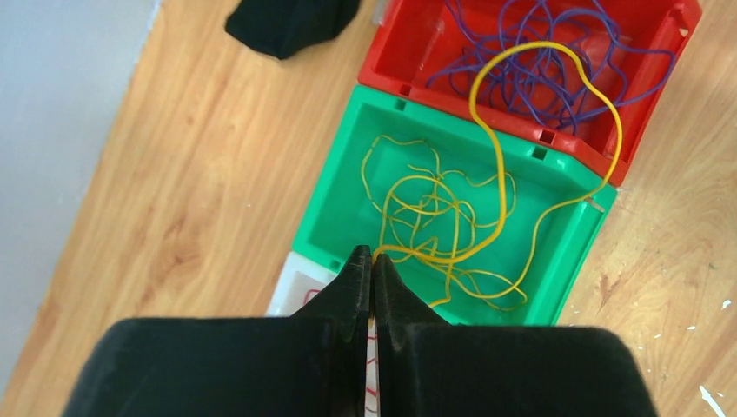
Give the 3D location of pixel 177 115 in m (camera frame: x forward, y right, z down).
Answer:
(0.388, -0.206, -0.101)

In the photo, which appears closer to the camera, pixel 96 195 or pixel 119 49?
pixel 119 49

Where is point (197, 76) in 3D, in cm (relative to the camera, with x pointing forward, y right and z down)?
(38.2, -18.2, -13.9)

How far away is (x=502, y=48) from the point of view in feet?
0.931

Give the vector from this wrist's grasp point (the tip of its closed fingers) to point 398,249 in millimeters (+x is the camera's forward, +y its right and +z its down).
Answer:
(142, 19, 10)

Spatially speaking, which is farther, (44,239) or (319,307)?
(44,239)

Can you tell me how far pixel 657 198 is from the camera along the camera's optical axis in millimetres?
262

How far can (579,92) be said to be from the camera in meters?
0.254

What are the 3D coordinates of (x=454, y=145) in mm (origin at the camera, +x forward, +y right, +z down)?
(261, 55, -46)

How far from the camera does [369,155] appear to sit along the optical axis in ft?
0.963

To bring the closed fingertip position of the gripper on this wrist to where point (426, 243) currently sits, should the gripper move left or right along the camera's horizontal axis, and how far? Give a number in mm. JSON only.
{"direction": "right", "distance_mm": 42}

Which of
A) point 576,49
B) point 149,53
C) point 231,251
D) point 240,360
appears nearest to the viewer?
point 240,360

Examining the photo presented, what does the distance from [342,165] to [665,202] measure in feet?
0.746

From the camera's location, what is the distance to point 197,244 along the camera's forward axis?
14.86 inches

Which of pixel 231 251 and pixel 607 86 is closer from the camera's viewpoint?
pixel 607 86

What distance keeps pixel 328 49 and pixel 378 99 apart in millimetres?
130

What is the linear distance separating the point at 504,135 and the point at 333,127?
0.166 metres

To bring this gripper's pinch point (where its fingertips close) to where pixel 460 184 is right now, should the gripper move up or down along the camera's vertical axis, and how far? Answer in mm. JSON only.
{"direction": "up", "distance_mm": 41}

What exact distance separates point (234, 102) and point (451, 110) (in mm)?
237

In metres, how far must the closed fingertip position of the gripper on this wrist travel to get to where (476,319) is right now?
0.141

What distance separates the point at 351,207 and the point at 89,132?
12.43 inches

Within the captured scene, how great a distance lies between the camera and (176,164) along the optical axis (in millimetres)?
387

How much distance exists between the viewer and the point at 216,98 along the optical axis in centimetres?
37.4

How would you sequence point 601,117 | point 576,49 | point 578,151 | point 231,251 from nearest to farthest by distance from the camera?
point 578,151 < point 601,117 < point 576,49 < point 231,251

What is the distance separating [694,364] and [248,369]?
33.1 cm

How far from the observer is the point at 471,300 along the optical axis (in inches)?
11.27

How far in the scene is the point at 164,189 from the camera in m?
0.391
